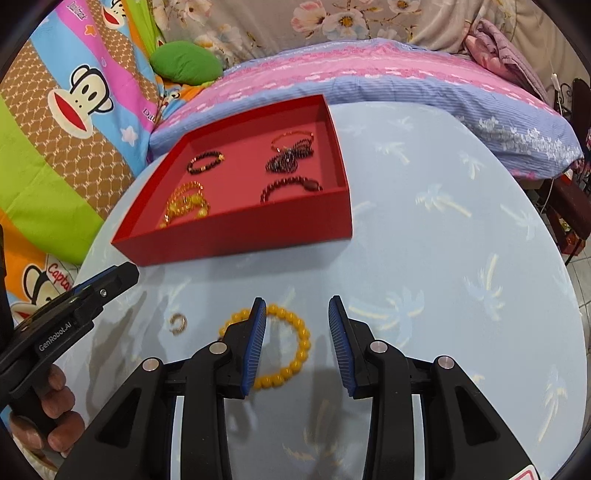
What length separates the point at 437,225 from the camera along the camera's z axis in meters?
0.162

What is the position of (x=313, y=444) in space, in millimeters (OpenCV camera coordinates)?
(10, 115, 97)

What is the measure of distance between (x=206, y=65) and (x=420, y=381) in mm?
1121

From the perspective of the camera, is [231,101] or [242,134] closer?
[242,134]

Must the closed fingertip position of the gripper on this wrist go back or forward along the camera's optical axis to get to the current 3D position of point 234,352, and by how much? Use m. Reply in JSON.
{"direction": "back", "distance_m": 0.050}

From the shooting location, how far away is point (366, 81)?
346 mm

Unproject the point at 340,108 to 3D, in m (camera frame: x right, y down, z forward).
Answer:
(0.076, -0.244, 0.339)

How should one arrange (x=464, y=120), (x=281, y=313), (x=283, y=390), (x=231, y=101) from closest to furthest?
(x=283, y=390) → (x=281, y=313) → (x=464, y=120) → (x=231, y=101)

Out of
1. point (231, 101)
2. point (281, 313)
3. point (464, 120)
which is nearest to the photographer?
point (281, 313)

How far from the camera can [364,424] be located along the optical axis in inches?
3.88

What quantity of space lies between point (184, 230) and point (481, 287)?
9.07 inches

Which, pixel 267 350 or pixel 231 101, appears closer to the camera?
pixel 267 350

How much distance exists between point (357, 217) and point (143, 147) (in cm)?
56.7

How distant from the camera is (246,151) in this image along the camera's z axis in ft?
1.015

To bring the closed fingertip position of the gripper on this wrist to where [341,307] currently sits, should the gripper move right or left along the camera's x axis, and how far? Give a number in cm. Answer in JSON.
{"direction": "right", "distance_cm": 2.0}

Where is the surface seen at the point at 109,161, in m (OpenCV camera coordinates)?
(-0.407, -0.191, 0.347)

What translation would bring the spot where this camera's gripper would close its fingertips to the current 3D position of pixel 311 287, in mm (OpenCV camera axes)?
(9, -9, 31)

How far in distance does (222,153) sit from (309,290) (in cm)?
27.7

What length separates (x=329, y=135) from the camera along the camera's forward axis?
0.270m

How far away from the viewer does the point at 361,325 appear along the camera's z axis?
0.093 metres

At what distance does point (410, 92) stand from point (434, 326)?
0.431 meters

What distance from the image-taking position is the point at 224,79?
0.737m

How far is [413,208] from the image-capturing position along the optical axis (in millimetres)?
177

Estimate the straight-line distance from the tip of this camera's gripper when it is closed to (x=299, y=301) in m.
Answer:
0.027

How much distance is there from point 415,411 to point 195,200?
28.4cm

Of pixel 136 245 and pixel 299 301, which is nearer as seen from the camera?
pixel 299 301

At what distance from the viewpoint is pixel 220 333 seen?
153 millimetres
